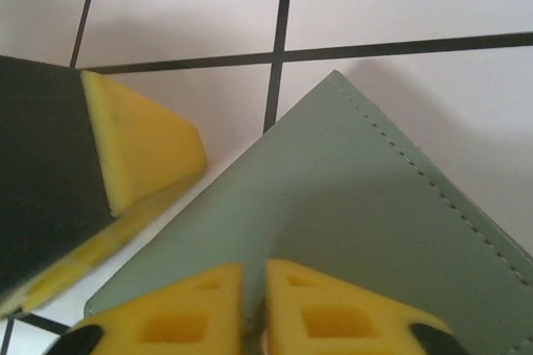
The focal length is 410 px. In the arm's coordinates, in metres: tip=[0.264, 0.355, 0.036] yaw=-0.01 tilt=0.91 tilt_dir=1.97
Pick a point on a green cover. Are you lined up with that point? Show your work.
Green cover: at (335, 194)
Spot straight below the gripper: (261, 282)
Gap right in the picture: about 0.020 m
Gap up in the picture: about 0.019 m
Picture right, in the arm's axes = (cos(yaw), sin(yaw)) = (cos(-0.01), sin(-0.01)) = (1.000, -0.010)
Picture up, in the arm's axes = (-sin(yaw), cos(yaw)) = (0.010, 1.000)
Move = gap right * picture right + gap up * picture up = 0.020 * (1.000, -0.010) + 0.019 * (0.010, 1.000) = (0.020, 0.019) m
Goal = tip + move = (0.264, 0.355) + (0.020, 0.019) = (0.284, 0.374) m
Distance to move = sqrt(0.020^2 + 0.019^2) = 0.028 m
Lined up (within 0.02 m)? 0.028 >= 0.02, so no
